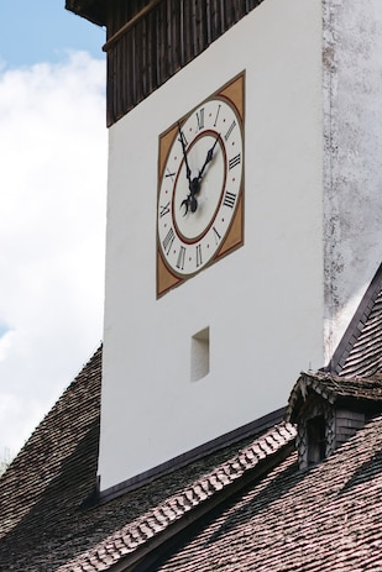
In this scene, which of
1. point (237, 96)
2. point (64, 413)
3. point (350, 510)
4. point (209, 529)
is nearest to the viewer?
point (350, 510)

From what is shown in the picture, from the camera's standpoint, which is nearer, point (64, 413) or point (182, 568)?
point (182, 568)

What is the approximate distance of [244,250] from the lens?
729 inches

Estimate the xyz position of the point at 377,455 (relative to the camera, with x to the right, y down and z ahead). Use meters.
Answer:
(1.44, 1.31, 14.11)

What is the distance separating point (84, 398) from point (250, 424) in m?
5.97

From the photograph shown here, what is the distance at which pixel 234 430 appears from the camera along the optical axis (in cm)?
1787

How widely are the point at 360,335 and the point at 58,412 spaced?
7.88m

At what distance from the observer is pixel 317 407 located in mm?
15663

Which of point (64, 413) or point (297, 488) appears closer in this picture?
point (297, 488)

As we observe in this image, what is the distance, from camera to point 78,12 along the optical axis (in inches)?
916

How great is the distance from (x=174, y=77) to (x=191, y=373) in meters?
3.64

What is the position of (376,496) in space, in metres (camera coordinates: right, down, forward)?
(1.33, 1.50, 13.06)

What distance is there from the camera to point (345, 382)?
610 inches

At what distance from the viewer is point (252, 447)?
16.6m

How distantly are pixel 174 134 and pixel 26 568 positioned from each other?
212 inches

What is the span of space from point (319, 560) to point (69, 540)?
5918mm

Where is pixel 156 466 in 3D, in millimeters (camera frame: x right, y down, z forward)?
(-364, 1896, 19174)

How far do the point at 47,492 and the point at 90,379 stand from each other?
271 cm

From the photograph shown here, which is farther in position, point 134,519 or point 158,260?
point 158,260

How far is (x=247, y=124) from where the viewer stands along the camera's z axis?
18954mm

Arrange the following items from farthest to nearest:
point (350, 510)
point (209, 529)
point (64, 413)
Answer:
point (64, 413)
point (209, 529)
point (350, 510)

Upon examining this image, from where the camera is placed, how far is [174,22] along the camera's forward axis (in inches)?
818

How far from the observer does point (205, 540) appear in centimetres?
1564
